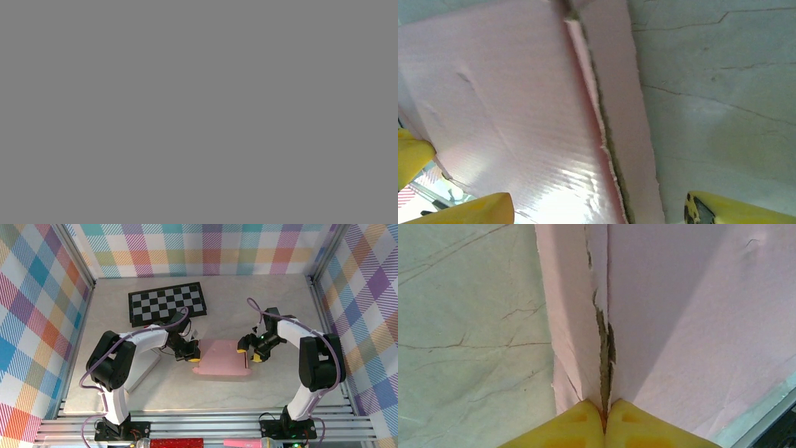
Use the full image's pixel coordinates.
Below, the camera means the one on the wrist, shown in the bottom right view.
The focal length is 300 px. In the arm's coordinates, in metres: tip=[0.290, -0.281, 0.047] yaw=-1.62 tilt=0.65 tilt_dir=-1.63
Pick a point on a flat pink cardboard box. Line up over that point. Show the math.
Flat pink cardboard box: pixel (705, 260)
Spot straight below the gripper: (574, 389)
Gap right in the picture ≈ 0.070 m
Gap up in the picture ≈ 0.033 m
Picture right, in the arm's axes = (cos(yaw), sin(yaw)) = (cos(-1.62), sin(-1.62)) = (-0.049, -0.999)
Picture up, in the arm's axes = (-sin(yaw), cos(yaw)) = (0.999, -0.049)
Move = gap right × picture right + gap up × picture up = 0.070 × (-0.049, -0.999) + 0.033 × (0.999, -0.049) = (0.030, -0.072) m
New position = tip + move = (0.290, -0.281) + (0.030, -0.072) = (0.320, -0.353) m
Length of the move = √(0.030² + (-0.072)²) = 0.078 m
Lined up already (within 0.02 m)? 0.078 ≥ 0.02, so no
